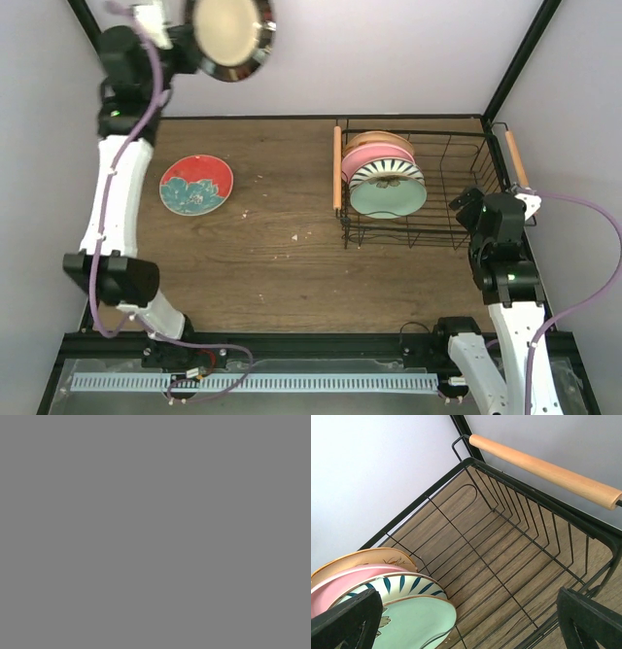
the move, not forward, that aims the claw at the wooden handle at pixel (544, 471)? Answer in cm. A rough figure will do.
9 to the right; 4 up
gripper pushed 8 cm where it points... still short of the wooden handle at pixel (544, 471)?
Yes
